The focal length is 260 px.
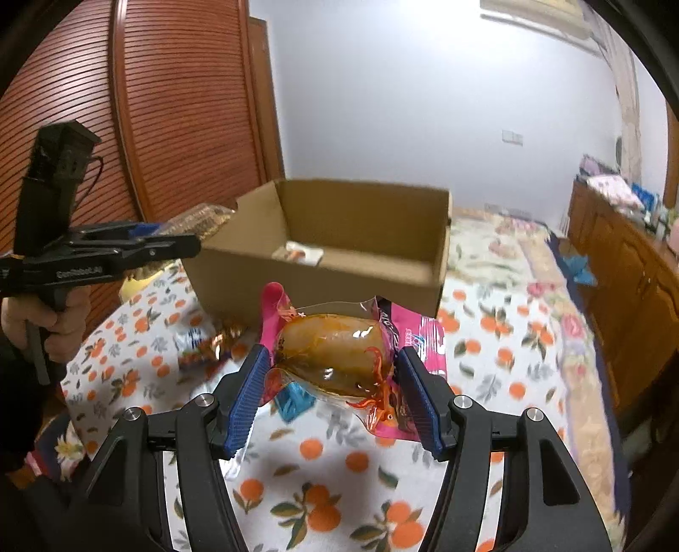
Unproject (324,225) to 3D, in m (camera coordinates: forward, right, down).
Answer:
(0.449, -0.014, -0.097)

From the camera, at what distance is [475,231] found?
1.06 metres

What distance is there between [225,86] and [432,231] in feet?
3.73

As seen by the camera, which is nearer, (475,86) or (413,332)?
(413,332)

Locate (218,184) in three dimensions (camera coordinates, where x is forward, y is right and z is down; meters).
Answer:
(1.022, -0.503, -0.430)

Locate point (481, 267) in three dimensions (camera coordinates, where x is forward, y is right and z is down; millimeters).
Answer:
(834, 540, -49)

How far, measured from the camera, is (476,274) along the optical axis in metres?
0.81

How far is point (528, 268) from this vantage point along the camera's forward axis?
0.79m

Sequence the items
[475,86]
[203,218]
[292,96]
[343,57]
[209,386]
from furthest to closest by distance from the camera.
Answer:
1. [292,96]
2. [343,57]
3. [475,86]
4. [209,386]
5. [203,218]

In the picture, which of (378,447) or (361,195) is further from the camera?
(361,195)

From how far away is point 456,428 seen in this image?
0.06 metres

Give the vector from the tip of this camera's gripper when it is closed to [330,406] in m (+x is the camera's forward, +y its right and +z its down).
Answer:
(0.097, -0.003, 0.082)

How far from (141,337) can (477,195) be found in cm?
216.7

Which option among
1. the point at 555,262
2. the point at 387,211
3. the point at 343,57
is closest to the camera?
the point at 387,211

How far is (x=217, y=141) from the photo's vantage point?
94.4 centimetres

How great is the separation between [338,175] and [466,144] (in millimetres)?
1116

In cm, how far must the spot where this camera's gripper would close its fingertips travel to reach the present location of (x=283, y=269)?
10.7

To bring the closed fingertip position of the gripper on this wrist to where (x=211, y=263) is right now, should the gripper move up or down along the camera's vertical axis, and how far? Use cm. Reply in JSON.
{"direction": "up", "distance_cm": 5.5}

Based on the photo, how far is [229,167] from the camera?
105.3 centimetres

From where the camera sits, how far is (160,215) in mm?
788

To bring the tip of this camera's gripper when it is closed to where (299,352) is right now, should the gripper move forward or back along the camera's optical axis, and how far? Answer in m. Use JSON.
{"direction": "back", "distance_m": 0.024}

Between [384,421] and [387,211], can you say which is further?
[387,211]

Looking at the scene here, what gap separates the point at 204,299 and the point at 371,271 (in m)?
0.25

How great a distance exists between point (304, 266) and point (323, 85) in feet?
7.09

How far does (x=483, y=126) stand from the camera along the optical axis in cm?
141.2

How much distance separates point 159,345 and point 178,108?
92.0 cm

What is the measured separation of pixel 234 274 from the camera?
0.25 meters
